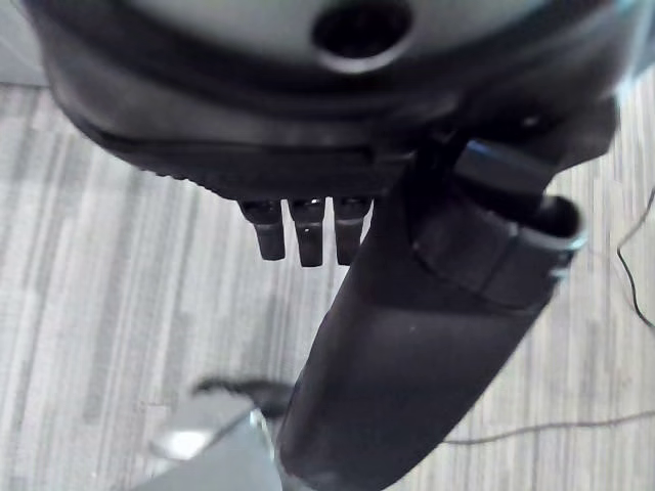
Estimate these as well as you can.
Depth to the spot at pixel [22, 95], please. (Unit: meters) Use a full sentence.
Along the camera's viewing axis, the spot at pixel [22, 95] is 0.640 m out.
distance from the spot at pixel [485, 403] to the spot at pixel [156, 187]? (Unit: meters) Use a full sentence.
The straight-line distance between the spot at pixel [485, 403] and the spot at pixel [156, 187] is 0.825 m.
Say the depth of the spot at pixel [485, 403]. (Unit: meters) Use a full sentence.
The range from the camera to the spot at pixel [485, 403] is 0.673 m.
